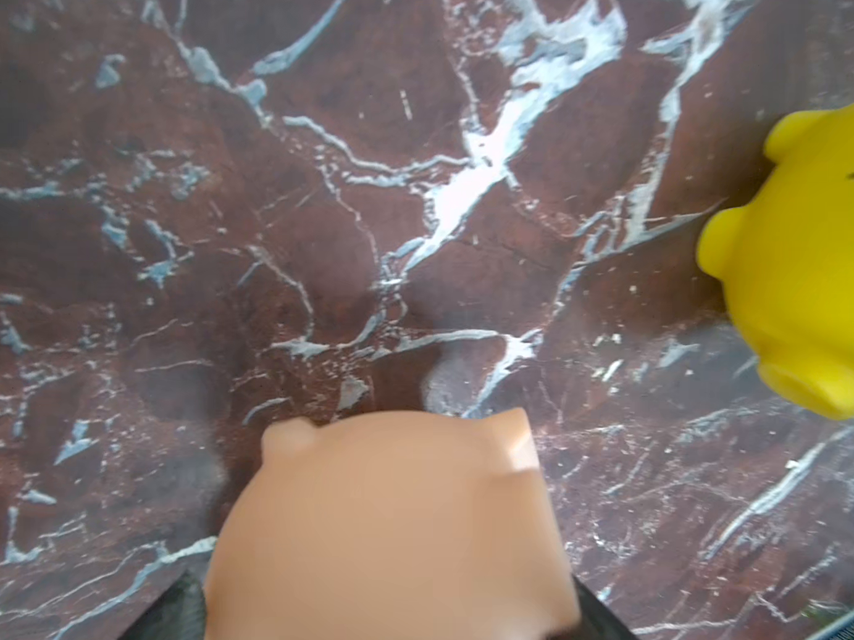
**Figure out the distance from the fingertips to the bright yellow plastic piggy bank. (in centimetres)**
17.7 cm away.

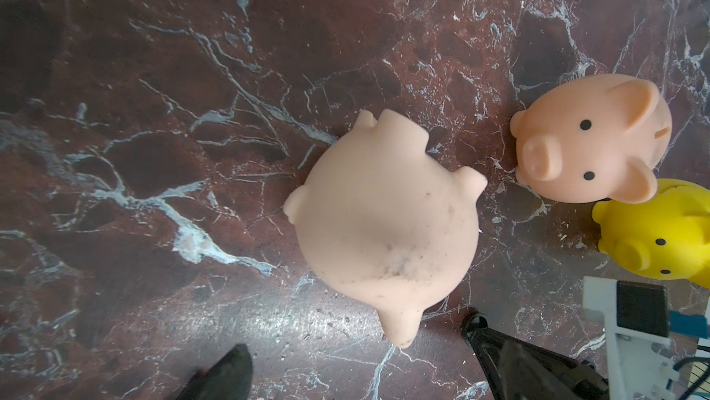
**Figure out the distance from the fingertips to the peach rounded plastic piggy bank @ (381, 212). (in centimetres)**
5.6 cm away.

